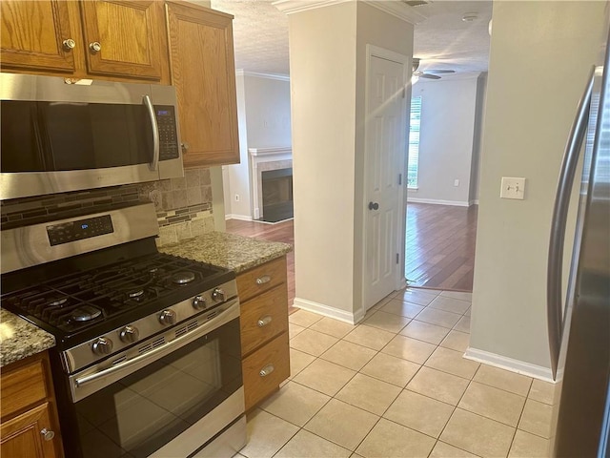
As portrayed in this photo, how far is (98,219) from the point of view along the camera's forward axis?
5.98 feet

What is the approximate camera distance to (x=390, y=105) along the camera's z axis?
3.33 meters

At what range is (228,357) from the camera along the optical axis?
1871mm

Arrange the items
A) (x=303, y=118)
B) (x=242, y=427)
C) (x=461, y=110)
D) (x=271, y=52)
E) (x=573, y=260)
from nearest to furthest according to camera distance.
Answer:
(x=573, y=260) → (x=242, y=427) → (x=303, y=118) → (x=271, y=52) → (x=461, y=110)

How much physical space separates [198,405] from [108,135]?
114cm

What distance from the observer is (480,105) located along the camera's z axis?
7488mm

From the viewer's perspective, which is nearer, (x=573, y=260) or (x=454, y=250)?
(x=573, y=260)

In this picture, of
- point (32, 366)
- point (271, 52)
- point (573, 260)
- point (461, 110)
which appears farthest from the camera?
point (461, 110)

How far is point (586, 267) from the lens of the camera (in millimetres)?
583

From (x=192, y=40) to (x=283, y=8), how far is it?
1.42m

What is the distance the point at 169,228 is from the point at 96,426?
1.08 meters

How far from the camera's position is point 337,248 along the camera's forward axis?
3.24m

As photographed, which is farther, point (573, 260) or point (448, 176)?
point (448, 176)

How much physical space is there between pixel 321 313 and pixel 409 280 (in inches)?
47.0

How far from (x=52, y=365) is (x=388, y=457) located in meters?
1.47

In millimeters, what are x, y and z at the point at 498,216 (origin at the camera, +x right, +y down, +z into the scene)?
(1147, -76, 2482)

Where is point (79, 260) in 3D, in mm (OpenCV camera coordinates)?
(-947, 130, 1765)

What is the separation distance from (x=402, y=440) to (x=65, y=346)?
158 centimetres

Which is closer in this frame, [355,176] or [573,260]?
[573,260]

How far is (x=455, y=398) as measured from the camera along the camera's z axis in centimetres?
235

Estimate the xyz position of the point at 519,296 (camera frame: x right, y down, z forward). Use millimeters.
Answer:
(1281, 400, 2502)

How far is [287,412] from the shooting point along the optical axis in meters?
2.25

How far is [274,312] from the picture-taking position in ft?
7.20
